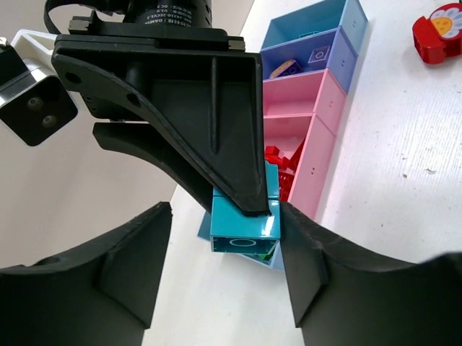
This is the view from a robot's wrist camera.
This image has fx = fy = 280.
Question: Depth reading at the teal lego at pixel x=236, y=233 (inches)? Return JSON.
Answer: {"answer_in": 4.9}

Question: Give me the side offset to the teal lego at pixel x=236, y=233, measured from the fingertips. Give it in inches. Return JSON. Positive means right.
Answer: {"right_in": 0.3}

